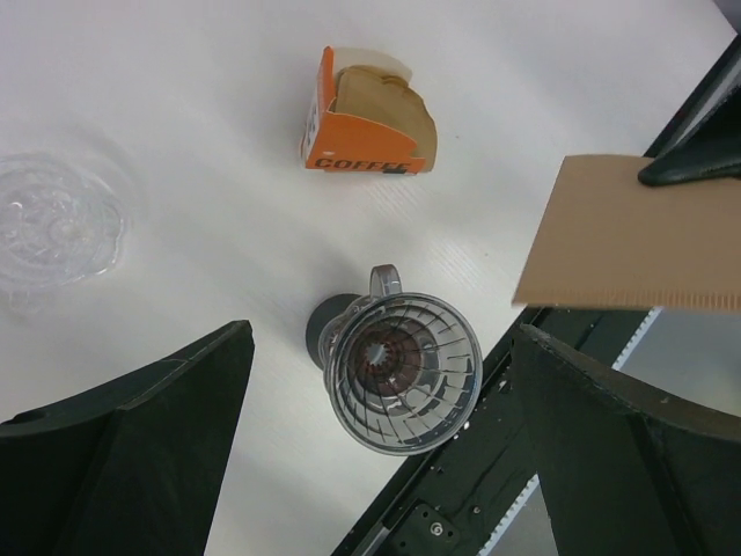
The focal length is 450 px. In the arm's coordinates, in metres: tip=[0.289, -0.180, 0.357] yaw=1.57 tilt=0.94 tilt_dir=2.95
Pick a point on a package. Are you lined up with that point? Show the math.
Package: at (368, 124)
Spot straight below the gripper: (304, 312)
Gap right in the image ~ 0.043 m
Gap up in the image ~ 0.158 m
Image right, in the arm's axes = (cos(yaw), sin(yaw)) = (cos(1.57), sin(1.57)) = (0.001, 1.000)
Image up, in the arm's axes = (-sin(yaw), cos(yaw)) = (-1.000, 0.001)
Move = gap right * image right + gap up * image up = 0.043 * (0.001, 1.000) + 0.158 * (-1.000, 0.001) = (-0.158, 0.043) m
Goal = tip + move = (0.289, -0.180) + (-0.158, 0.043) = (0.131, -0.137) m
Distance to move = sqrt((-0.158)**2 + 0.043**2) = 0.164 m
Lined up (within 0.02 m)? 0.164 >= 0.02, so no
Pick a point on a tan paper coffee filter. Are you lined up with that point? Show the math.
Tan paper coffee filter: at (621, 243)
Spot straight below the gripper: (304, 312)
Gap right in the image ~ 0.119 m
Gap up in the image ~ 0.038 m
Image right, in the arm's axes = (cos(yaw), sin(yaw)) = (cos(1.57), sin(1.57)) = (0.001, 1.000)
Image up, in the arm's axes = (-sin(yaw), cos(yaw)) = (-1.000, 0.001)
Move = gap right * image right + gap up * image up = 0.119 * (0.001, 1.000) + 0.038 * (-1.000, 0.001) = (-0.038, 0.119) m
Goal = tip + move = (0.289, -0.180) + (-0.038, 0.119) = (0.251, -0.061) m
Distance to move = sqrt((-0.038)**2 + 0.119**2) = 0.125 m
Lined up (within 0.02 m)? 0.125 >= 0.02, so no
